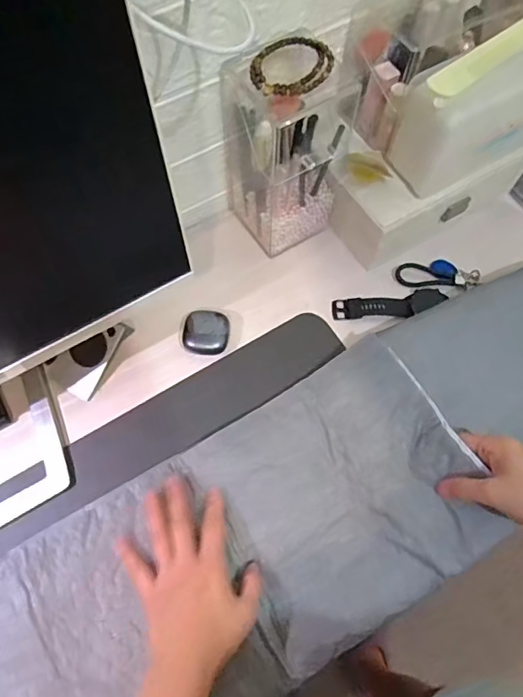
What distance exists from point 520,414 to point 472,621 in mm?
907

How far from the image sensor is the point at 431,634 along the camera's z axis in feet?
3.916

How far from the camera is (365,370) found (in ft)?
1.675

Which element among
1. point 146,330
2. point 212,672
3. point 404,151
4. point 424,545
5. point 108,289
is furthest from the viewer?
point 108,289

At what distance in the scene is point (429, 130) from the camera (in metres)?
0.470

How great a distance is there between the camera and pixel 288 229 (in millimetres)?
578

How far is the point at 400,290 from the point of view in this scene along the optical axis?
23.17 inches

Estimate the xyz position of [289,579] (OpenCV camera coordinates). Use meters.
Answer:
(0.026, 0.216, 0.461)

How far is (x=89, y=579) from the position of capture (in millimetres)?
462

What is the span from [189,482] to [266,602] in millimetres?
132

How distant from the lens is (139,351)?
1.884ft

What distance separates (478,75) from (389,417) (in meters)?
0.334

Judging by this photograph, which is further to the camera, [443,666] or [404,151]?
[443,666]

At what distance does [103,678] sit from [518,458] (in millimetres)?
406

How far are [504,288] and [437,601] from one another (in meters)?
0.995

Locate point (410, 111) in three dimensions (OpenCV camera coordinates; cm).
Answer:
(14.6, -23.1, 48.1)

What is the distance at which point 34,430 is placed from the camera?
20.45 inches

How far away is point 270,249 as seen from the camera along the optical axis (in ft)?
1.960

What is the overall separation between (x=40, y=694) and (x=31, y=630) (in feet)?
0.166

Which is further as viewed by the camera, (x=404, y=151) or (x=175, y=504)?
(x=404, y=151)

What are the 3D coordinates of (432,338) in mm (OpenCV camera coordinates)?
(180, -10, 519)

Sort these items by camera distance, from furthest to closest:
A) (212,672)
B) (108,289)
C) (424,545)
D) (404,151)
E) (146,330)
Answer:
(108,289) > (146,330) > (404,151) > (424,545) > (212,672)

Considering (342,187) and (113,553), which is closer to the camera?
(113,553)
